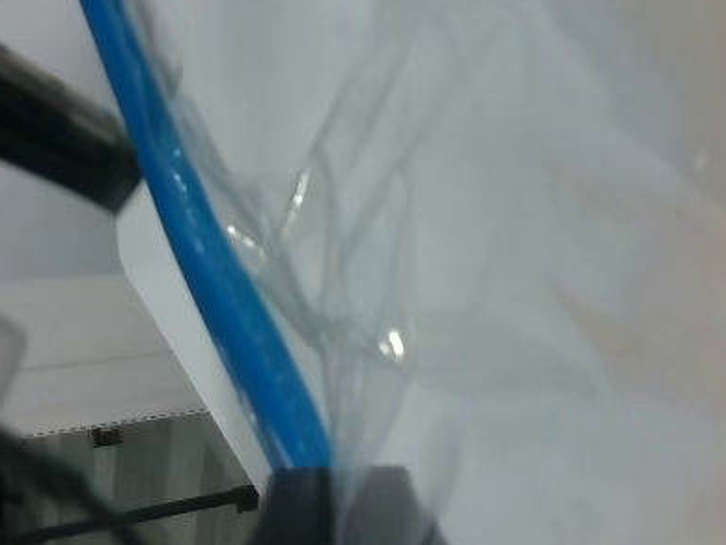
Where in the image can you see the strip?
[174,183]

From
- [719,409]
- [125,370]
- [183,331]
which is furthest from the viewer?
[125,370]

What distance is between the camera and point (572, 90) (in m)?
0.310

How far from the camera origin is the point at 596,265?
0.306 metres

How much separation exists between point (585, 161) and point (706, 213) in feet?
0.135

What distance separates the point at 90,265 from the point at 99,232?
0.108 ft

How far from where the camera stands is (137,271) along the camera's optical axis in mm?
729

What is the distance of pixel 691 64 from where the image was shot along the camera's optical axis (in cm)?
27.7

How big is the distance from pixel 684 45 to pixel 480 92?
0.234 ft

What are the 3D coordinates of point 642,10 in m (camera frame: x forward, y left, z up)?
(0.289, -0.070, 0.066)

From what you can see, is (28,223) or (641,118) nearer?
(641,118)

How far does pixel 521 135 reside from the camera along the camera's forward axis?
1.065 ft

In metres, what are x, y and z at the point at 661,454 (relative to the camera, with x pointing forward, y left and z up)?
(0.290, -0.074, -0.045)

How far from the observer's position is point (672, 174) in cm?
28.5

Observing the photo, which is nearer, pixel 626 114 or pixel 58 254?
pixel 626 114

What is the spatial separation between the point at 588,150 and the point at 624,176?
0.014m

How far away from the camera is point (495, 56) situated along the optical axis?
1.086 feet

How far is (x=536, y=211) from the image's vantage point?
32.1 centimetres
